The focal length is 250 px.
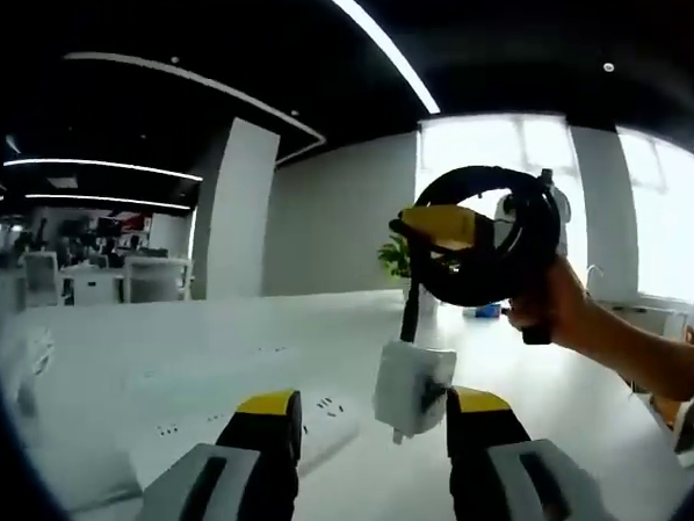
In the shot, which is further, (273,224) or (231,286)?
(273,224)

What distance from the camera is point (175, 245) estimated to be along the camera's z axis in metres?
4.720

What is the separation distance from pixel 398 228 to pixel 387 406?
0.109 metres

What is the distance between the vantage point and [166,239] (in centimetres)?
451.1

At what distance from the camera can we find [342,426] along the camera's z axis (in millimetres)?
182

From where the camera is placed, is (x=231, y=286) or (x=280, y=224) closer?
(x=231, y=286)

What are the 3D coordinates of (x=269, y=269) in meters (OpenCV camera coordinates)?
(-1.184, 0.130, 3.627)

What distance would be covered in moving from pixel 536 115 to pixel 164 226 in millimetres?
6717

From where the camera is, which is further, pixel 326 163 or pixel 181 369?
pixel 326 163

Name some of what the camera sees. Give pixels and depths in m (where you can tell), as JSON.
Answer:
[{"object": "power strip", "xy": [329, 426], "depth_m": 0.167}, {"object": "charger", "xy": [414, 389], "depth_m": 0.098}, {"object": "white desk", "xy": [147, 357]}]

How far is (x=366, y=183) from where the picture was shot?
8.796ft

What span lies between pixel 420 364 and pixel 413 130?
9.196 feet

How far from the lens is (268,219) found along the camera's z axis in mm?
3760

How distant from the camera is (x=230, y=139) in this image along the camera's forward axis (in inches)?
89.46

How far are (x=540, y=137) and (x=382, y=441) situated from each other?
270.8 cm

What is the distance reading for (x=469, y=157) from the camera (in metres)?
2.062

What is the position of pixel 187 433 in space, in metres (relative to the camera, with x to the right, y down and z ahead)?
(-0.116, 0.116, 0.111)

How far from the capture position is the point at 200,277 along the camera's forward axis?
2.367m
